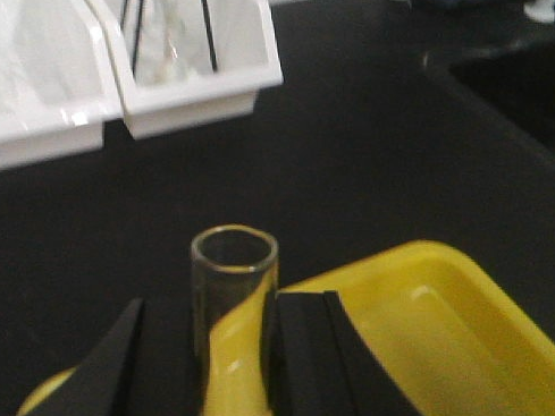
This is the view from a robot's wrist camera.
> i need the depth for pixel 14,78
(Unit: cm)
55.0 centimetres
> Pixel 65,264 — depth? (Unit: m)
0.414 metres
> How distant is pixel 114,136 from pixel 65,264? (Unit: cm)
15.5 centimetres
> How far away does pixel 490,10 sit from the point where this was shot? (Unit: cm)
83.1 centimetres
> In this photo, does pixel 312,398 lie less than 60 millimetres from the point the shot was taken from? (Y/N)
N
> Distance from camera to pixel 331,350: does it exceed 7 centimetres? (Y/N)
Y
